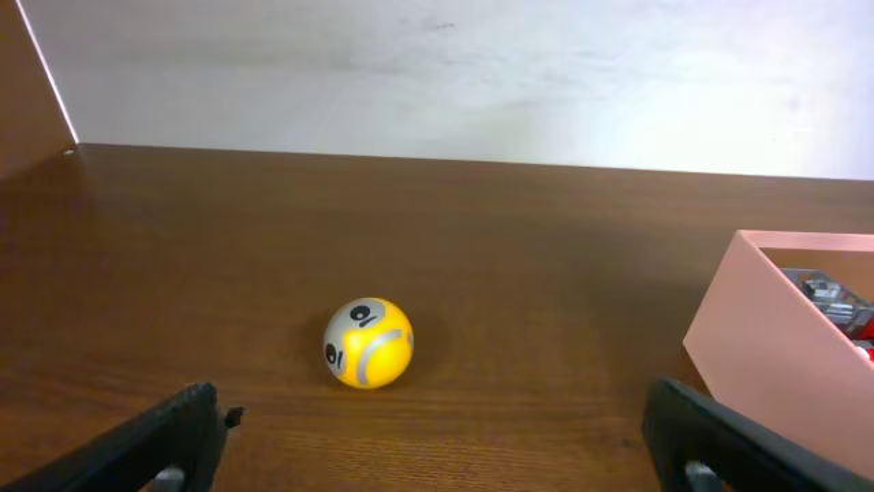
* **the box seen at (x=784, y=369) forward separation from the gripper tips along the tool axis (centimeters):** 11.4
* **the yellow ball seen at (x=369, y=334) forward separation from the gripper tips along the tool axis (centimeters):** 14.7
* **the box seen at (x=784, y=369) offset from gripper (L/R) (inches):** right 7.4
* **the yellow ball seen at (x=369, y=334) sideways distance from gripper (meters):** left 0.042
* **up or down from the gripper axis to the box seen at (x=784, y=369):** down
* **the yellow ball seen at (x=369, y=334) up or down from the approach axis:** down
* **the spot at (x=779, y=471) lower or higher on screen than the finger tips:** lower
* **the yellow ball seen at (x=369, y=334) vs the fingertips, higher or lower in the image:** higher
